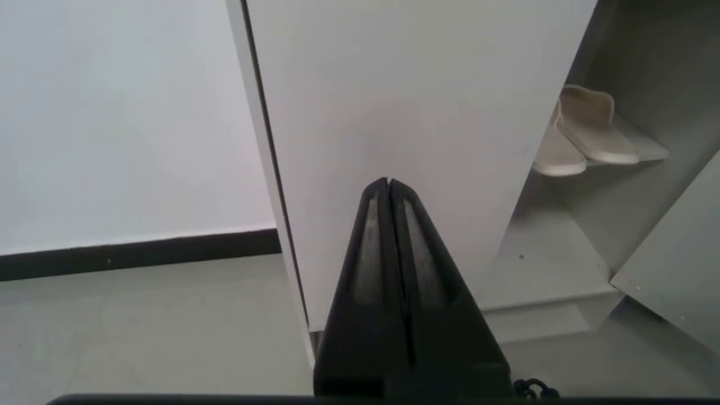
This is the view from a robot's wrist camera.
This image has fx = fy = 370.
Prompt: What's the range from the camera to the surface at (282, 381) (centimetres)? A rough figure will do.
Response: Approximately 66 cm.

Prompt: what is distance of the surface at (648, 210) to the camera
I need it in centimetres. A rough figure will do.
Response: Approximately 55 cm.

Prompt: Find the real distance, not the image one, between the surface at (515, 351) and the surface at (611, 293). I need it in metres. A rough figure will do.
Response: Approximately 0.20 m.

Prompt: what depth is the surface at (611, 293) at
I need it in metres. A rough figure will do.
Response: Approximately 0.61 m.

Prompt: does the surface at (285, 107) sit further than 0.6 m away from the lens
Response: No.

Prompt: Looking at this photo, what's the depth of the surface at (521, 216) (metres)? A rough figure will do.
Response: Approximately 0.72 m.

